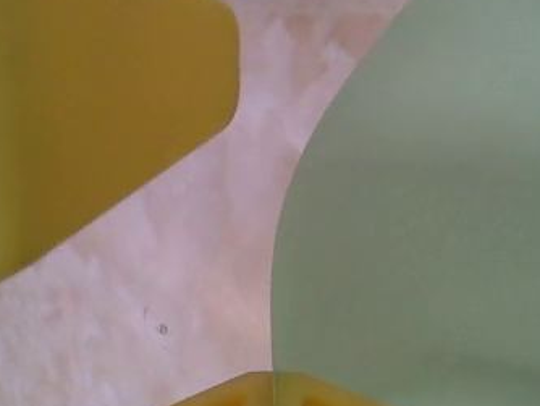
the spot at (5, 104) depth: 4 cm
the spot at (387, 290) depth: 14 cm
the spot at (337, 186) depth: 15 cm
